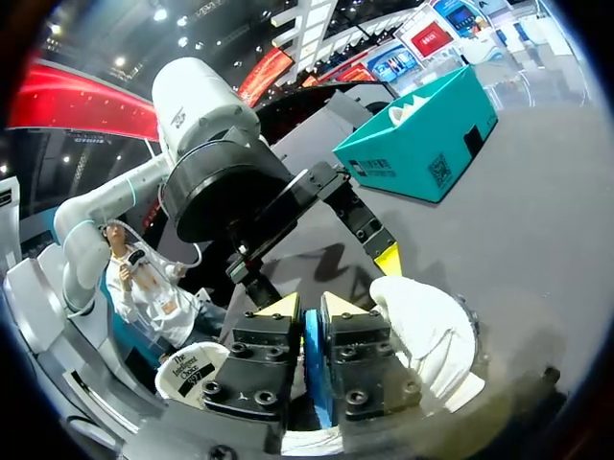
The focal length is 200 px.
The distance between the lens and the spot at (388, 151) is 0.30 m.
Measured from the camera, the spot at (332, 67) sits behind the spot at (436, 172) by 5.63 m.
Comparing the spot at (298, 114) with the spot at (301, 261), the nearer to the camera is the spot at (301, 261).
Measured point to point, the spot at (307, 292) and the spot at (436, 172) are 0.32 m apart.
